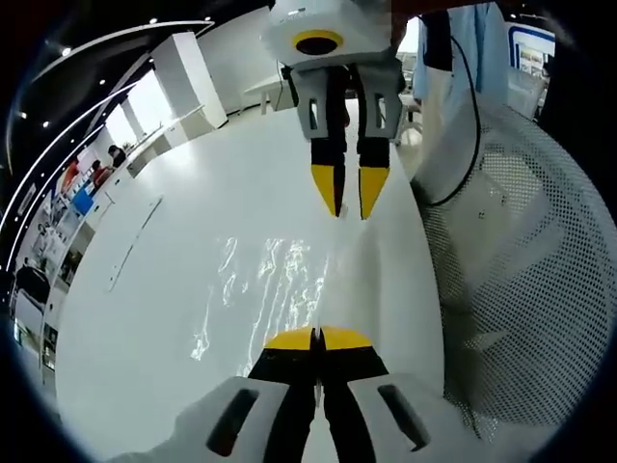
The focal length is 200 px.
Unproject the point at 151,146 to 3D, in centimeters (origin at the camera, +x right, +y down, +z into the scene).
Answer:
(-247.1, -130.2, 217.2)

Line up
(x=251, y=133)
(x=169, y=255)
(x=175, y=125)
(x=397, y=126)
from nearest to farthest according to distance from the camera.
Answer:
(x=397, y=126), (x=169, y=255), (x=251, y=133), (x=175, y=125)

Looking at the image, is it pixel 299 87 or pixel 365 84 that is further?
pixel 299 87

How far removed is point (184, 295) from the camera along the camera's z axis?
23.0 centimetres

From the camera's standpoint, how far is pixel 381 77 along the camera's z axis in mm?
108

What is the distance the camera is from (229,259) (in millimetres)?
253

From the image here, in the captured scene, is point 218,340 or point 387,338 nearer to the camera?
point 387,338

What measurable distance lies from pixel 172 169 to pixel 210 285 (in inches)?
23.75

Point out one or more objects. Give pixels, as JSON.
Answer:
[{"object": "clear plastic zip bag", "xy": [260, 289]}, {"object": "white table", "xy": [144, 367]}]

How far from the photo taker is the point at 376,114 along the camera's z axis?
0.13 m

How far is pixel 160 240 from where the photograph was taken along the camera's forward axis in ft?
1.07

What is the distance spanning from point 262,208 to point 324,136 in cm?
18.0

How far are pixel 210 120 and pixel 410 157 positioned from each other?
3.80m

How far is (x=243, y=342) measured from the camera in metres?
0.18

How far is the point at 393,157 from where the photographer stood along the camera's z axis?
32.3 centimetres

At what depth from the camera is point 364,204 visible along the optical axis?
17.0 centimetres

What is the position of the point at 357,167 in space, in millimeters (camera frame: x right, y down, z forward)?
(73, -107, 325)

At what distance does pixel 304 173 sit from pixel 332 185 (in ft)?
0.60
